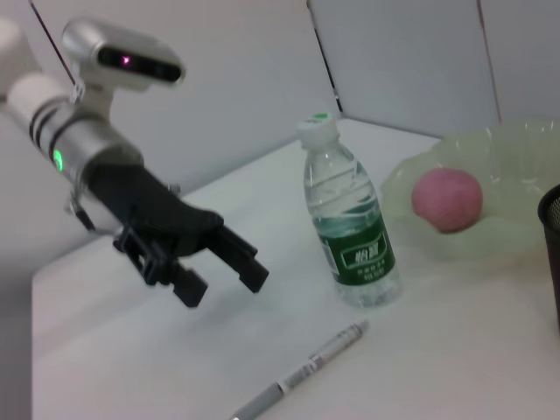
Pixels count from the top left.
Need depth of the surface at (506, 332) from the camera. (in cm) Roughly 40.3 cm.
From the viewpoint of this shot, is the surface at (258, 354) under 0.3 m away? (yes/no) no
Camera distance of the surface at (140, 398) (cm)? The camera is 47.8 cm from the surface at (140, 398).
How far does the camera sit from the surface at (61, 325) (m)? 0.649 m, roughly.
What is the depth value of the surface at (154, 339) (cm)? It's roughly 55.4 cm from the lens.
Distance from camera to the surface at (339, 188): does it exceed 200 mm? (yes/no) yes
